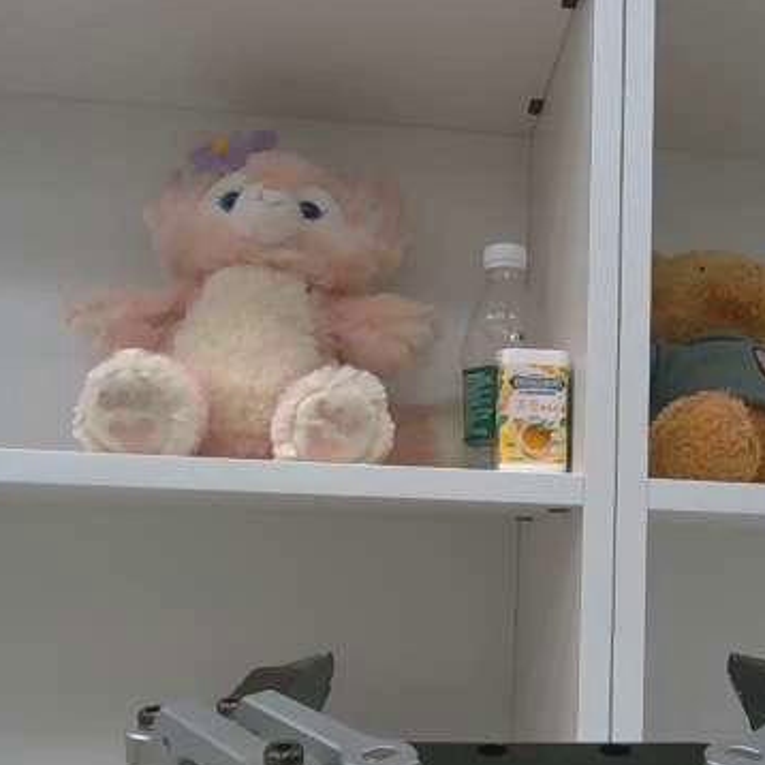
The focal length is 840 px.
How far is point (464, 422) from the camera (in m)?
0.61
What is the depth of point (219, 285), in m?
0.58
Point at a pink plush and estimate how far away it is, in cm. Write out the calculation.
Position in the image: (257, 360)
Edge pixels: (104, 292), (427, 307)
Apparent span = √((427 − 104)² + (307 − 292)²) = 323 px
Actual span ≈ 21.9 cm
Depth = focal length × actual span ÷ apparent span = 840 × 21.9 ÷ 323 = 57.0 cm
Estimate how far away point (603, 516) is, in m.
0.48
